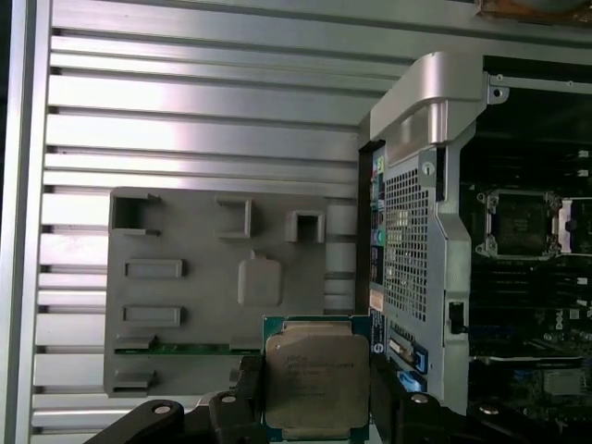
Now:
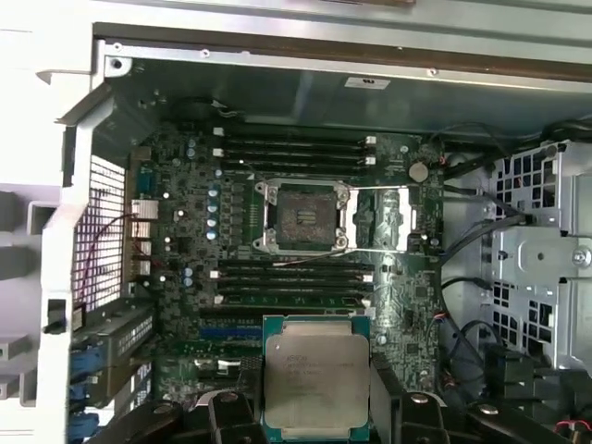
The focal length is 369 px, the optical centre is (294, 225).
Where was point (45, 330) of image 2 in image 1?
[449, 330]
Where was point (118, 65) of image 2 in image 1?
[497, 93]
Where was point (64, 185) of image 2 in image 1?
[437, 199]
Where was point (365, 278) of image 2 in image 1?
[580, 281]
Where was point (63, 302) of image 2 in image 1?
[461, 304]
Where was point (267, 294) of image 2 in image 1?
[487, 295]
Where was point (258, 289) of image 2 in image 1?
[478, 290]
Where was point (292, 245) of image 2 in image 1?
[508, 250]
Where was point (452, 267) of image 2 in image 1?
out of view
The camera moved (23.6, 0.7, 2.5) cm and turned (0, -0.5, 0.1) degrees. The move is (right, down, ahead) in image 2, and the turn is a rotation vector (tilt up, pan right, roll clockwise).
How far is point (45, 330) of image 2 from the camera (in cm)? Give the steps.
Match in image 1: (449, 330)
Lens distortion: small
Corrected for the turn = (449, 330) rotated by (0, 0.5, -0.1) degrees = (453, 330)
Shift in x = 453 - 45 = 408 px
Pixels from centre = 453 - 294 = 159 px
Depth = (focal length * move right - pixels from centre * move ahead) / shift = (369 * 23.6 - 159 * 2.5) / 408 = (8708.4 - 397.5) / 408 = 8310.9 / 408 = 20.4 cm
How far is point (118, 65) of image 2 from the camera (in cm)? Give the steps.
Match in image 1: (497, 93)
Lens distortion: small
Corrected for the turn = (497, 93) rotated by (0, 0.5, -0.1) degrees = (501, 92)
Shift in x = 501 - 118 = 383 px
Pixels from centre = 501 - 294 = 207 px
Depth = (focal length * move right - pixels from centre * move ahead) / shift = (369 * 23.6 - 207 * 2.5) / 383 = (8708.4 - 517.5) / 383 = 8190.9 / 383 = 21.4 cm
